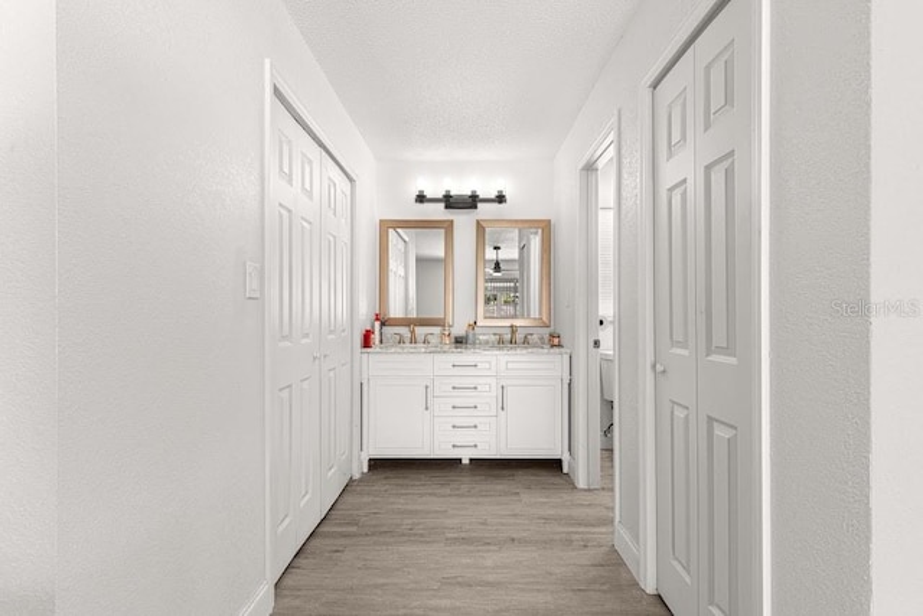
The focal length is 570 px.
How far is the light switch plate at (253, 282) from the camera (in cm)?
198.6
